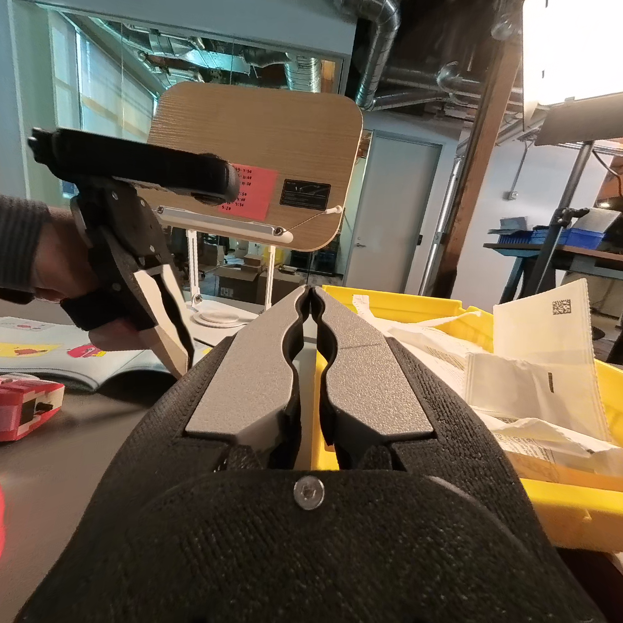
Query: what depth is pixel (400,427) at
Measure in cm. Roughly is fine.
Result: 7 centimeters
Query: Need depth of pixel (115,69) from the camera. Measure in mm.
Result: 3750 millimeters
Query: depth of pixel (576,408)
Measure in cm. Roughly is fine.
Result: 18 centimeters
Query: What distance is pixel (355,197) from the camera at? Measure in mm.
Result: 4840 millimeters
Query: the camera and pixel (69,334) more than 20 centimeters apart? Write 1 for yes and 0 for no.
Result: 1
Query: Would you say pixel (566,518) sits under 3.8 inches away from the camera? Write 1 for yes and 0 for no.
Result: 0
